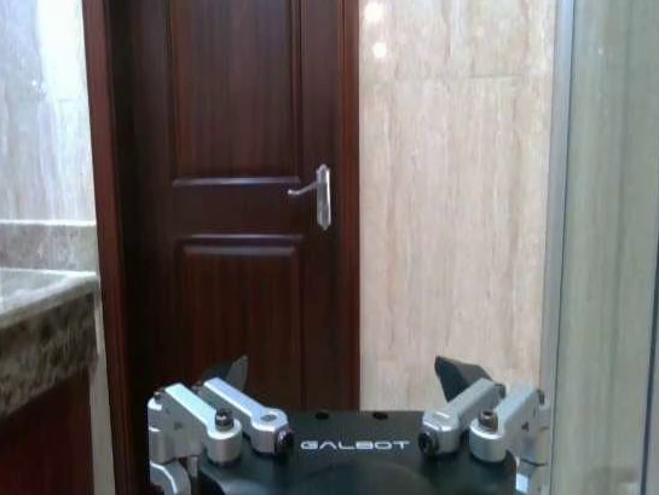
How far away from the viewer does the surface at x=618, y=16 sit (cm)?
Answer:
80.1 cm.
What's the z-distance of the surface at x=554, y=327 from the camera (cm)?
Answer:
104.8 cm.
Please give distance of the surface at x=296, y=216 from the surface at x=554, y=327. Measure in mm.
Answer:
757 mm.
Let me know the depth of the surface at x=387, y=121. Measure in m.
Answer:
1.071 m.
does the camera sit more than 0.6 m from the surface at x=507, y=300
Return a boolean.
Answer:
True
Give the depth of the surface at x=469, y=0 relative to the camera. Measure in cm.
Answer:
102.1 cm.
